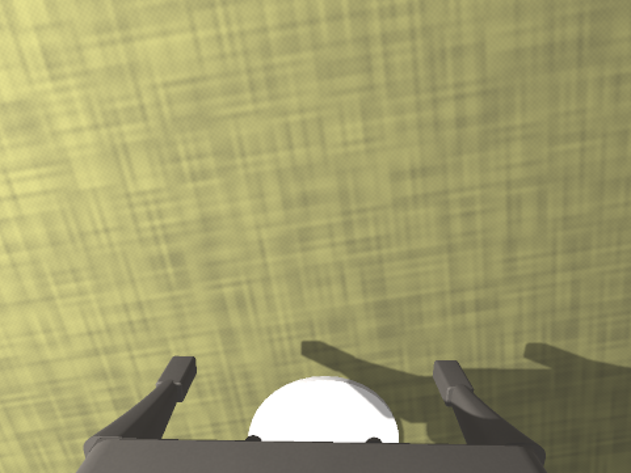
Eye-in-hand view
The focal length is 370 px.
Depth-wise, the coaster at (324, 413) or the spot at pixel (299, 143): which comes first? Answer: spot at pixel (299, 143)
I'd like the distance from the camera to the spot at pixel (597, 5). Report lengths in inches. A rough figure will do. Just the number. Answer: 7
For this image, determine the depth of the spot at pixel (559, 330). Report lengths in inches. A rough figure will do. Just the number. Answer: 9
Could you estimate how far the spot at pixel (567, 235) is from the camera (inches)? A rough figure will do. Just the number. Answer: 8
